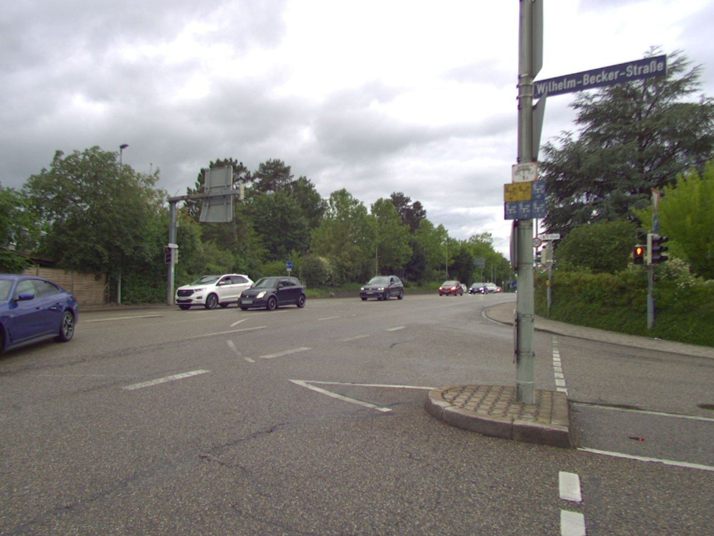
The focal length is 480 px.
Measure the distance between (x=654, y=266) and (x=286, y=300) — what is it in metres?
14.0

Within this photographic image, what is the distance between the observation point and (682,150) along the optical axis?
2853 centimetres

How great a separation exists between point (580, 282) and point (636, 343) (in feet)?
13.8

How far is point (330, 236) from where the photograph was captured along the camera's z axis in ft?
161

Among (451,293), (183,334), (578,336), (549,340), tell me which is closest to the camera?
(183,334)

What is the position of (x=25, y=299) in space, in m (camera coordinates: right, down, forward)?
(-6.37, 0.59, 8.75)

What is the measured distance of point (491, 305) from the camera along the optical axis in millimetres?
24982

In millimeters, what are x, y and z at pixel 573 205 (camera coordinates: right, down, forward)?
(13179, -3721, 30680)

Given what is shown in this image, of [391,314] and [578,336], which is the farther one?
[391,314]

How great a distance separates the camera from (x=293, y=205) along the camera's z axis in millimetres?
71566

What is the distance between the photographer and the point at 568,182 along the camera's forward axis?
34.2 metres

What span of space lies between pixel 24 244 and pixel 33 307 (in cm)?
1915

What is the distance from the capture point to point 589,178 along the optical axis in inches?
1187

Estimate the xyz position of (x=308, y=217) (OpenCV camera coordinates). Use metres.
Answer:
(-8.02, -8.03, 78.74)

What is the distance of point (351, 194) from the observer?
53.6 m

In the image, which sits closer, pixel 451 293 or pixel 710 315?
pixel 710 315

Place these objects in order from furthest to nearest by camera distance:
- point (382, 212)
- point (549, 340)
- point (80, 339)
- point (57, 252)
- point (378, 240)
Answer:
point (382, 212) → point (378, 240) → point (57, 252) → point (549, 340) → point (80, 339)

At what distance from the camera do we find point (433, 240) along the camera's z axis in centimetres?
7771

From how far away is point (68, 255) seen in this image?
2432 centimetres

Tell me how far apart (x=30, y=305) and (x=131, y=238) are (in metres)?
18.0

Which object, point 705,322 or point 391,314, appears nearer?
point 705,322

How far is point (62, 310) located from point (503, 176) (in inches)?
372

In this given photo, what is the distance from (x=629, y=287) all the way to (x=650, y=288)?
56cm
